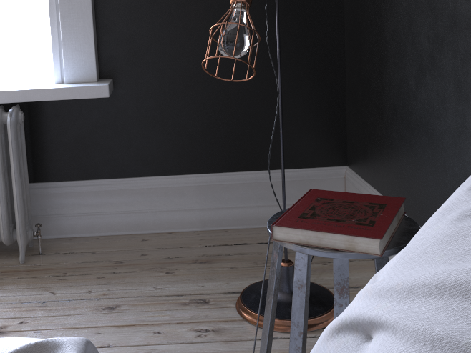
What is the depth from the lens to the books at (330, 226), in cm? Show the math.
Edge pixels: (282, 214), (397, 227)
Actual size across the line of sight ≈ 31.5 cm
Size in the image = √((397 − 282)² + (227 − 214)²) = 116 px
Focal length ≈ 630 px
Depth = focal length × actual size ÷ size in the image = 630 × 31.5 ÷ 116 = 171.1 cm
